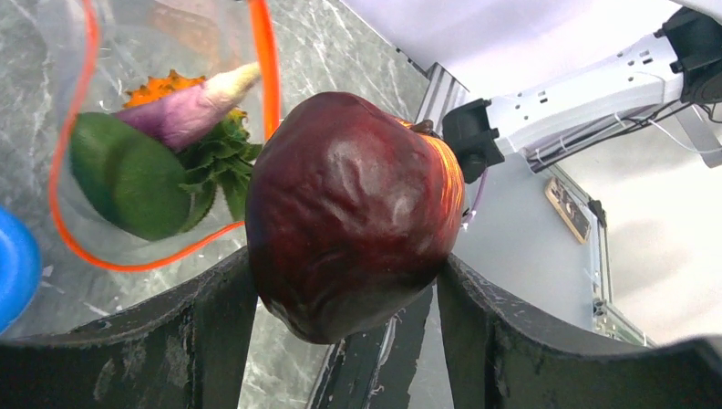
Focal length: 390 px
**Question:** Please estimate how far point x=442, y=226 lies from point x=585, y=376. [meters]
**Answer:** 0.074 m

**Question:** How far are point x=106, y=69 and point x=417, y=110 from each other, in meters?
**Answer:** 0.456 m

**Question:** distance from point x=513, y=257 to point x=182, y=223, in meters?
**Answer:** 0.569 m

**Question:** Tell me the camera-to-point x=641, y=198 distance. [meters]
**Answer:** 1.052 m

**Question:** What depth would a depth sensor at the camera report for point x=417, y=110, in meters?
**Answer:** 0.685 m

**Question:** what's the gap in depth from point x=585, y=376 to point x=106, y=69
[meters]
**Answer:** 0.357 m

